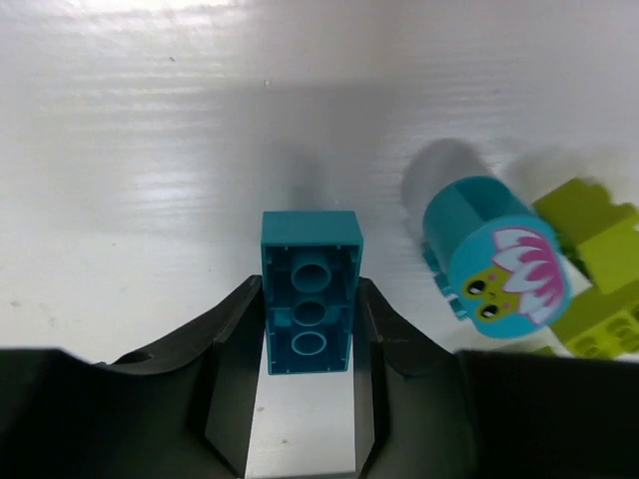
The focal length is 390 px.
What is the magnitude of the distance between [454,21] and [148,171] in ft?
0.377

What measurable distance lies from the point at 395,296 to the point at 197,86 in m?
0.122

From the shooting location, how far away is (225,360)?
3.37 inches

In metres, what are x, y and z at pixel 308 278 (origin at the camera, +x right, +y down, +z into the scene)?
(-0.004, 0.012, 0.131)

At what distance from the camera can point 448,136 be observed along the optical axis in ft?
0.466

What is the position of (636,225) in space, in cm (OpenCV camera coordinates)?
(11.1, -0.6, 13.6)

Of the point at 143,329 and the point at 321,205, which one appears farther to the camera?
the point at 143,329

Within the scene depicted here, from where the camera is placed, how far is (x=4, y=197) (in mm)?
143

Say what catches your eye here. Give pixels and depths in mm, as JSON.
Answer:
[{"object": "teal brick", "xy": [311, 244], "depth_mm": 119}]

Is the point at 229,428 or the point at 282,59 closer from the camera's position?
the point at 229,428

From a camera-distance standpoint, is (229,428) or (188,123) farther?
(188,123)

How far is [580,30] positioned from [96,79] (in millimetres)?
156

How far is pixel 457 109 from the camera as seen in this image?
0.137m

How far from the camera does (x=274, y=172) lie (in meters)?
0.145

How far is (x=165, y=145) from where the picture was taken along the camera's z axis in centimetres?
13.7

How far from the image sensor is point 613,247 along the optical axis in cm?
13.8

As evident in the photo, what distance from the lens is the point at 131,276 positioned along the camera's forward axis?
168mm

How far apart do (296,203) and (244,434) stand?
0.083 meters
